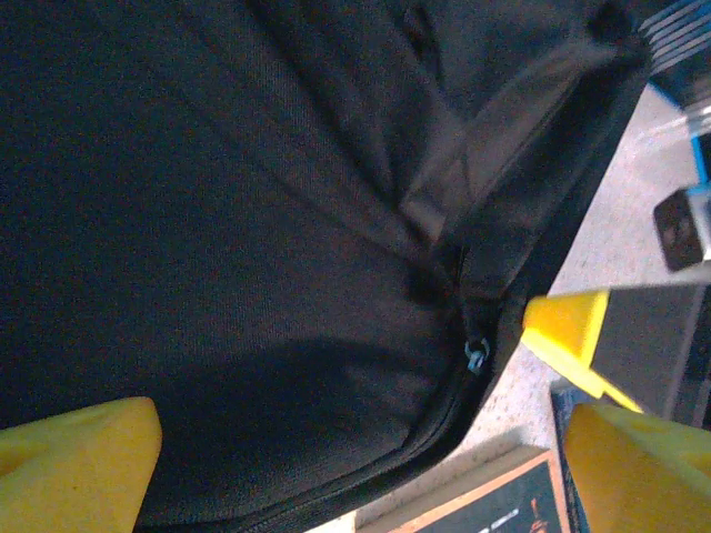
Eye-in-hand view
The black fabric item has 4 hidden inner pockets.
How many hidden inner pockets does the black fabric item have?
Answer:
The black fabric item has 4 hidden inner pockets.
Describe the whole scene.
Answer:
A large piece of dark fabric with a zipper takes up most of the view, resting on a pale speckled surface. Yellow gripper fingers show at the lower left and lower right corners. Along the right side and bottom are other items, including a yellow piece, some blue and dark objects, and a dark panel with a light brown border.
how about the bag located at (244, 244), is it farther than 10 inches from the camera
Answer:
No.
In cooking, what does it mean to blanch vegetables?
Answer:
Boil briefly, then cool in ice water
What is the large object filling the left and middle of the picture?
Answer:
It is a black fabric item with a zipper, which looks like a bag.
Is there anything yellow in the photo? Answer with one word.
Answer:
Yes
